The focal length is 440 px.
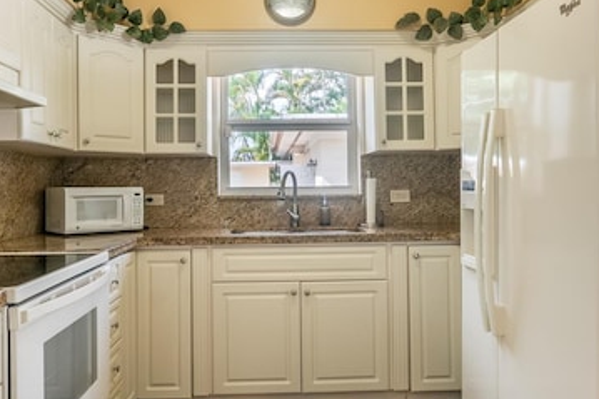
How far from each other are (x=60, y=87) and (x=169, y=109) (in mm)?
601

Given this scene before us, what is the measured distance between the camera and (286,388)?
234 cm

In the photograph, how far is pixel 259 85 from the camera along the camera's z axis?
3.04 metres

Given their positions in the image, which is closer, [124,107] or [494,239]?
[494,239]

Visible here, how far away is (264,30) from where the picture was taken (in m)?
2.75

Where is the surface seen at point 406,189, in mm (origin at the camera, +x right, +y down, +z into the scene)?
(701, -62, 2977)

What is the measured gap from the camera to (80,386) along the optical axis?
4.97 ft

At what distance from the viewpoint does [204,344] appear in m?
2.31

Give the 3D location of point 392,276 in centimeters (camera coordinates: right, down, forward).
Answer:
(49, 41, 239)

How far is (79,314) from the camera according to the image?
1.48 metres

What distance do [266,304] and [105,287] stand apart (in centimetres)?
86

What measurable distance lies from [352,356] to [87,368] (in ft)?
4.39

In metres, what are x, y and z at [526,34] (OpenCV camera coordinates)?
(0.67, -0.49, 1.36)

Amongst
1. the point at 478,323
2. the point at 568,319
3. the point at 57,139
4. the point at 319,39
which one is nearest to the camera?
the point at 568,319

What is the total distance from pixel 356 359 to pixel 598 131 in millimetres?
1691

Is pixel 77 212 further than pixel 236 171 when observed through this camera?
No

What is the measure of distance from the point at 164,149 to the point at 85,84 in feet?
1.76

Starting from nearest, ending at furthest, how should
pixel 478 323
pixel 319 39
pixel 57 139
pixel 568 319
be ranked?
pixel 568 319 < pixel 478 323 < pixel 57 139 < pixel 319 39

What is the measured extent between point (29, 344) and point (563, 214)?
58.0 inches

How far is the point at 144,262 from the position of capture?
2.27 meters

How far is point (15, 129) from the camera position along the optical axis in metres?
1.84

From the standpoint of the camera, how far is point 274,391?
2339 millimetres

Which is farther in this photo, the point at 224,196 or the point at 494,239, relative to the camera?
the point at 224,196
